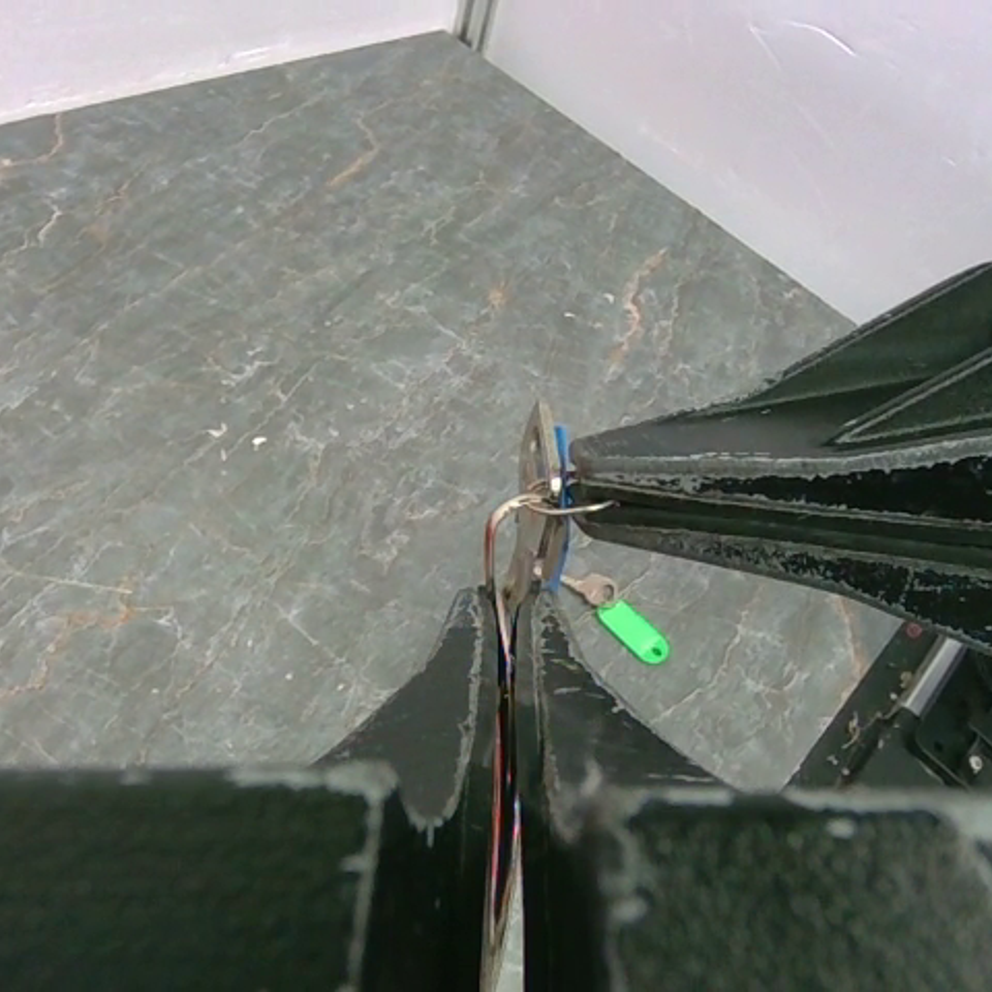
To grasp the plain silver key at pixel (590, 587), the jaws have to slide right.
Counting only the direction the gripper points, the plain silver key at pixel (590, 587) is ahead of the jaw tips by 213 mm.
